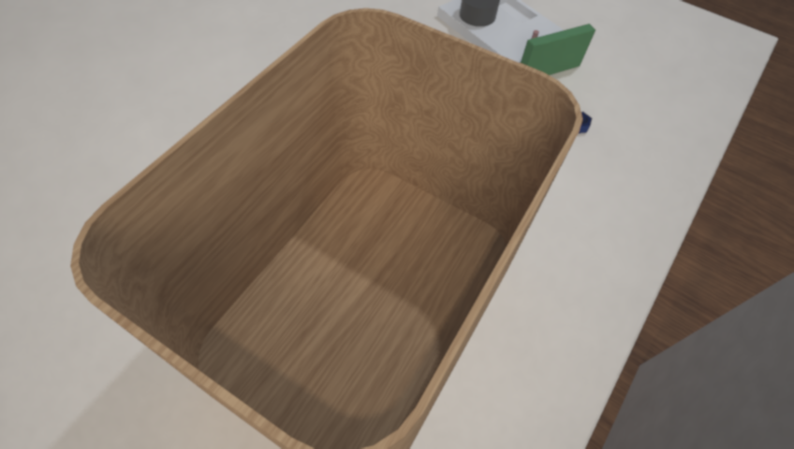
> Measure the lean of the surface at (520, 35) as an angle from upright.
90 deg
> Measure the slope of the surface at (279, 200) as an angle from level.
90 deg
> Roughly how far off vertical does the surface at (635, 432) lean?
0 deg
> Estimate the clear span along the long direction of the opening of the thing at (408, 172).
8.7 in
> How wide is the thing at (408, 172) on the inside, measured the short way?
6.2 in
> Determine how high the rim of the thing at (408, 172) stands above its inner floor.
6.0 in
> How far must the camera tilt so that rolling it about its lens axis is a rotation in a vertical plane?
57 deg
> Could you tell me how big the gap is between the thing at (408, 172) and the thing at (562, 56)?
7.0 in
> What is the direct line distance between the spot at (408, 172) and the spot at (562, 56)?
8.8 in
